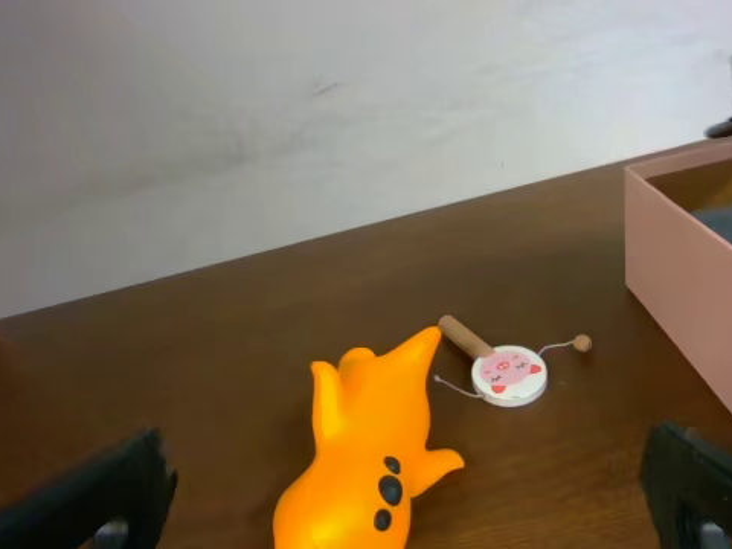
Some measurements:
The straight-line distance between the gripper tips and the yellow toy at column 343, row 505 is 14 cm.
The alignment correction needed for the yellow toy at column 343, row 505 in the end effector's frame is 3 cm to the left and 11 cm down.
